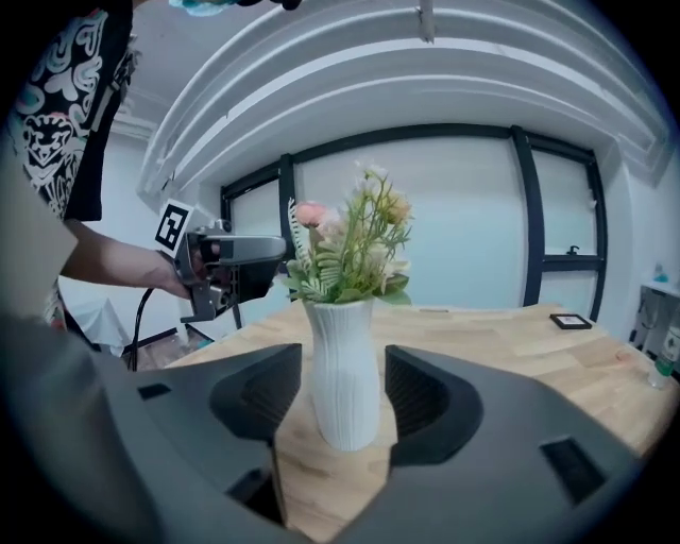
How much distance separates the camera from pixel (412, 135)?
82.4 centimetres

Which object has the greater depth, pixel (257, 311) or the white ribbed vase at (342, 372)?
Pixel (257, 311)

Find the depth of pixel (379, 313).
65.2 centimetres

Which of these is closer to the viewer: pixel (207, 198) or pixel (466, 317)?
Pixel (466, 317)

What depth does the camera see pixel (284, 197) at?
114.7 centimetres

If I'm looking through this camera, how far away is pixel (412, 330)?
49.2 centimetres

